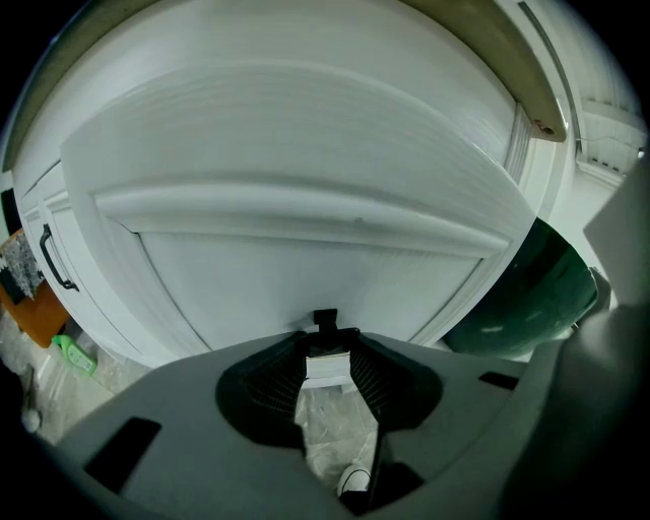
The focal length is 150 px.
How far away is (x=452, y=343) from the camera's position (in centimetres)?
57.6
